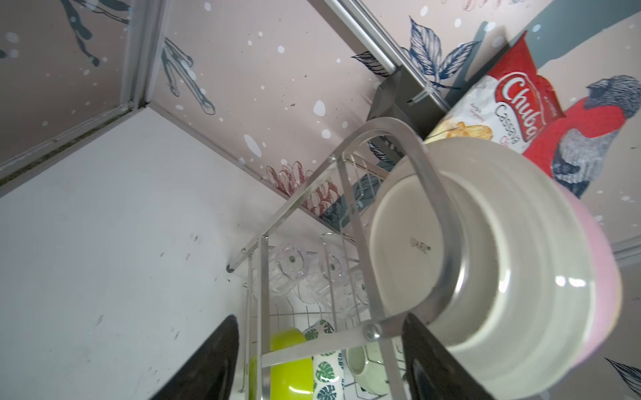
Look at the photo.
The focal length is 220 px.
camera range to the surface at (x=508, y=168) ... 15cm
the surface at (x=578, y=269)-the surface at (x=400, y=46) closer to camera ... the surface at (x=578, y=269)
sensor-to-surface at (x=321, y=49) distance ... 45cm
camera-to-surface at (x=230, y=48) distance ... 46cm
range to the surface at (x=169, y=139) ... 51cm
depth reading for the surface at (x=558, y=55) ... 41cm
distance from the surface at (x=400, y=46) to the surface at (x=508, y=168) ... 33cm
